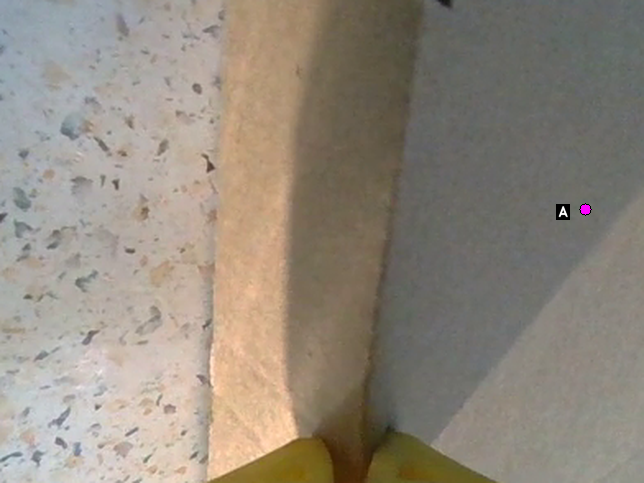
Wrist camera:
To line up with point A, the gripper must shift right.
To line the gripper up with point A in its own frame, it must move 0.031 metres up.
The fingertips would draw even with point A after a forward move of 0.027 metres.
